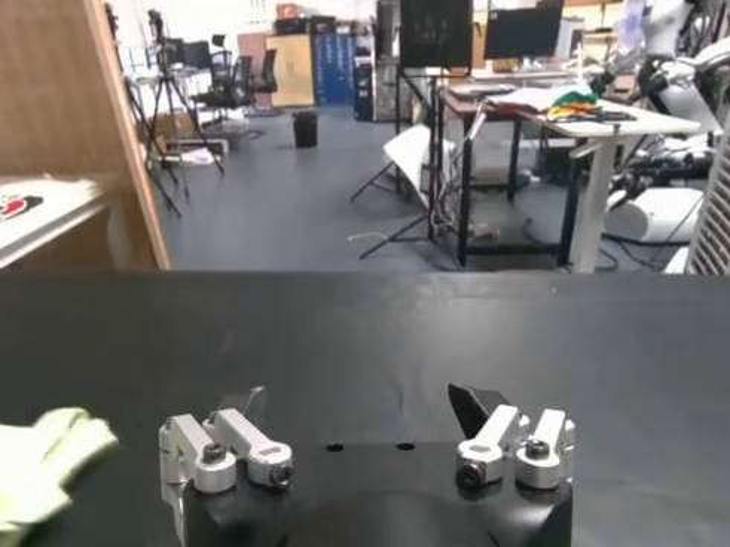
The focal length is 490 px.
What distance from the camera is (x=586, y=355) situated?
481 mm

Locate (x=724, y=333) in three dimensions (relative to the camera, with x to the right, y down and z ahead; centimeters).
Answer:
(35.9, 6.1, 50.6)

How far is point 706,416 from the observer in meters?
0.404

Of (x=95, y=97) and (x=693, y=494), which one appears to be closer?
(x=693, y=494)

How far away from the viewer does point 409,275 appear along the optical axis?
0.643m

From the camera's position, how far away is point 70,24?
127.7cm

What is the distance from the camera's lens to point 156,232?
3.854ft

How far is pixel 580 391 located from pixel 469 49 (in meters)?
1.876

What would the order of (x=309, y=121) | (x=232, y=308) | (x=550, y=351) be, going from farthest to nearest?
(x=309, y=121) → (x=232, y=308) → (x=550, y=351)

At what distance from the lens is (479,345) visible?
1.645 ft

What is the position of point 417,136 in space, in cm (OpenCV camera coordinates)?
(34.9, -94.1, 339.0)

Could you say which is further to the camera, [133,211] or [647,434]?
[133,211]

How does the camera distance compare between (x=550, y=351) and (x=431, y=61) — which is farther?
(x=431, y=61)

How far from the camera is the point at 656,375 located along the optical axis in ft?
1.487

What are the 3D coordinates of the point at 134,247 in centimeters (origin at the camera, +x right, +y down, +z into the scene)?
(-63.5, -7.1, 130.4)

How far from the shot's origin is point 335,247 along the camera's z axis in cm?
274.9

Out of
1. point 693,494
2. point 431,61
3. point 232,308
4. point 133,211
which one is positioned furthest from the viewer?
point 431,61

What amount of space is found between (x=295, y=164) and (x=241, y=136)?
5.298 ft

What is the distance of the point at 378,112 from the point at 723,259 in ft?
18.512

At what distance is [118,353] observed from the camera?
50.8cm

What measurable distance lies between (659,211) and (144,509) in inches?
107.08

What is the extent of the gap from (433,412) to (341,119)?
651.1 centimetres

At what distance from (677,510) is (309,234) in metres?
2.711
